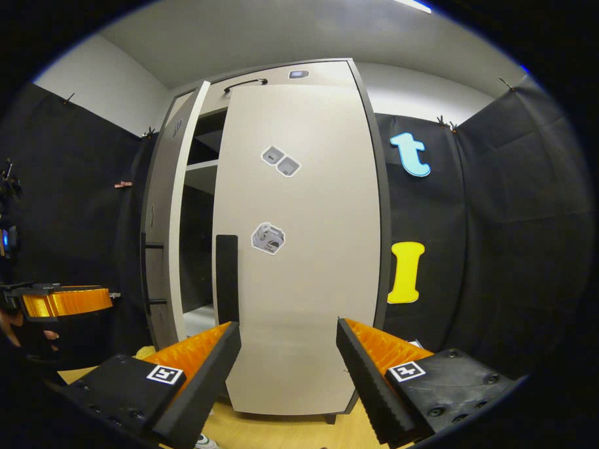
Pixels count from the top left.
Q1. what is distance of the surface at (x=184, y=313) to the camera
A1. The surface at (x=184, y=313) sits about 0.47m away.

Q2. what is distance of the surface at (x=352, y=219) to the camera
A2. The surface at (x=352, y=219) sits about 0.31m away.

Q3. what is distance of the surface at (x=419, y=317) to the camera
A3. The surface at (x=419, y=317) sits about 0.81m away.

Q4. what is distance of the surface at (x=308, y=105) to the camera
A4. The surface at (x=308, y=105) sits about 0.34m away.

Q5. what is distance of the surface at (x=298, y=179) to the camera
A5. The surface at (x=298, y=179) sits about 0.32m away.

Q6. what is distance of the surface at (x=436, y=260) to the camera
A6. The surface at (x=436, y=260) sits about 0.83m away.

